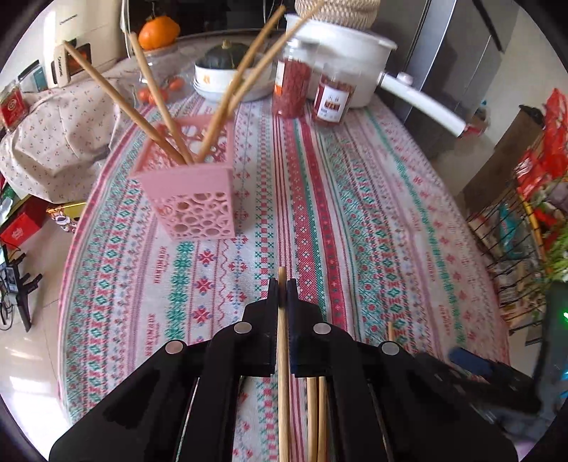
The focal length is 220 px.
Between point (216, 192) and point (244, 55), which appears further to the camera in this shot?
point (244, 55)

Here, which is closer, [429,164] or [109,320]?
[109,320]

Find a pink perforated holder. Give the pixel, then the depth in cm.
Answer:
(191, 202), 16.8 cm

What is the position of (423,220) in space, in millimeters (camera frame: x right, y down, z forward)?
(206, -18, 277)

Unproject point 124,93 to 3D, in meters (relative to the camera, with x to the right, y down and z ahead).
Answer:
(-0.392, -0.342, 0.348)

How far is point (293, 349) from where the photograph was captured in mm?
75

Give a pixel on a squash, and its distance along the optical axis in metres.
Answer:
(222,58), 0.299 metres

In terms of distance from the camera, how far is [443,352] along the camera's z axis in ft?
0.57

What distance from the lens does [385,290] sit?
0.21 meters

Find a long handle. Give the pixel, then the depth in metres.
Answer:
(424,105), 0.328 metres

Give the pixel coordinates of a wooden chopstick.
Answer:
(283,341)

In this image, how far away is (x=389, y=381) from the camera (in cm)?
5.3

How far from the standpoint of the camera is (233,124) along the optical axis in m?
0.17

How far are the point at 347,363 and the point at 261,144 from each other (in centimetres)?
31.1

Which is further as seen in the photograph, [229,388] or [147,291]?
[147,291]

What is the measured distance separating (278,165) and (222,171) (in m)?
0.16

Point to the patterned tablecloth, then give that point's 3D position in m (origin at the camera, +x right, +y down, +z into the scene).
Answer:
(373, 220), at (0.112, -0.014, 0.259)

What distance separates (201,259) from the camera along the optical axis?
210 millimetres

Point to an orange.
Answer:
(158, 32)

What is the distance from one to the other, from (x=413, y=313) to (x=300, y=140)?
0.29 meters

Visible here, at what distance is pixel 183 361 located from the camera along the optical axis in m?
0.06

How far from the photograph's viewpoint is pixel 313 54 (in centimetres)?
26.5

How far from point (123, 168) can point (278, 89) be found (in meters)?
0.28
